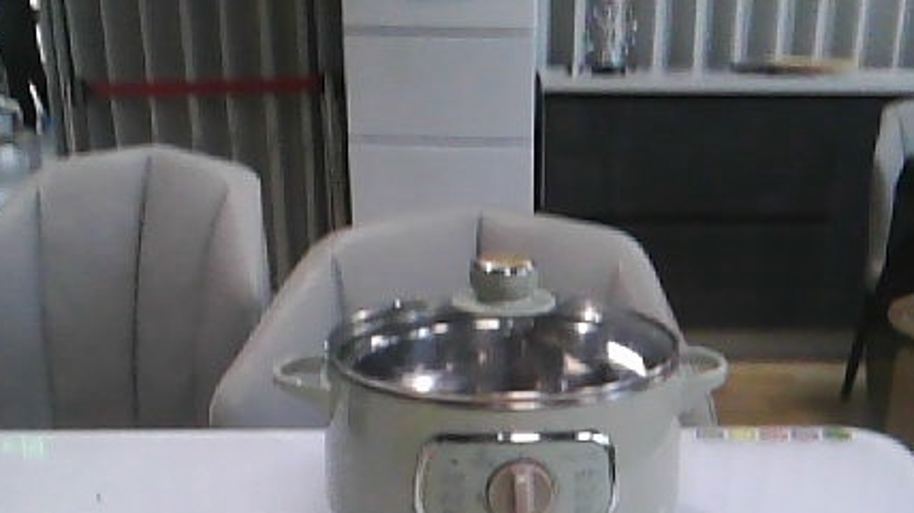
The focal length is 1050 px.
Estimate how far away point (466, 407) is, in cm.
60.2
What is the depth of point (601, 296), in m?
1.043
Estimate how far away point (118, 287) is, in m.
1.551
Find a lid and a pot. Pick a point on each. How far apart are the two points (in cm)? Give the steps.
Lid: at (466, 349), depth ~ 68.9 cm
Pot: at (505, 415), depth ~ 60.2 cm
Gap across the image ~ 4.9 cm
Depth gap = 68.9 - 60.2 = 8.7 cm
Distance = sqrt(gap across the image**2 + depth gap**2) = sqrt(4.9**2 + 8.7**2) = 10.0 cm
